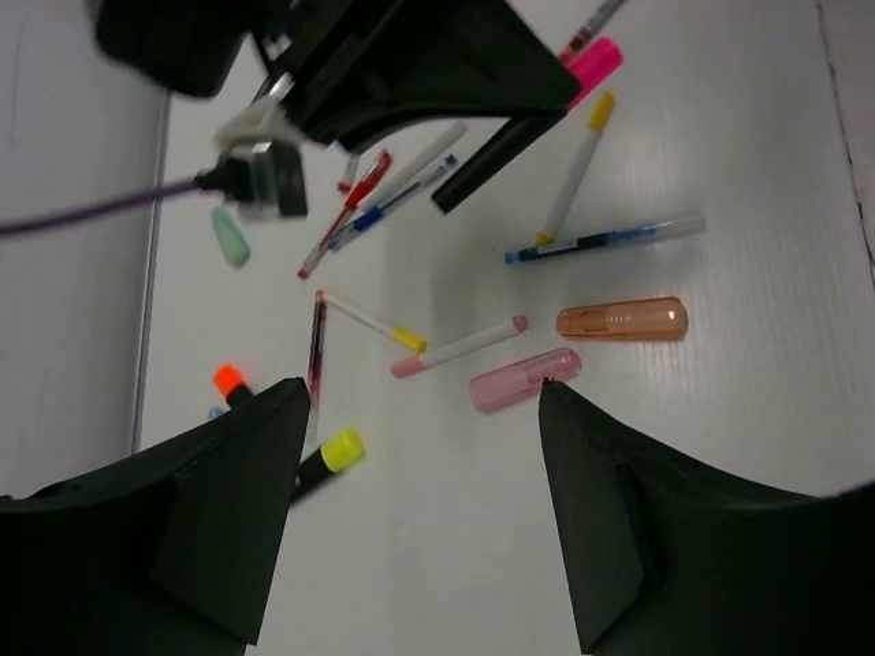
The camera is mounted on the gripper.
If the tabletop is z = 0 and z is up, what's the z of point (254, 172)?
approx. 21.5 cm
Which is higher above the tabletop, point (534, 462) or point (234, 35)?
point (234, 35)
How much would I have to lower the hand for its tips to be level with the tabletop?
approx. 24.9 cm
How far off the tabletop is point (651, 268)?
approx. 0.0 cm
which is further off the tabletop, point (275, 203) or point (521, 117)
point (275, 203)
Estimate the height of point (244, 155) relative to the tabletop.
approx. 22.1 cm
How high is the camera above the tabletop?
approx. 37.5 cm
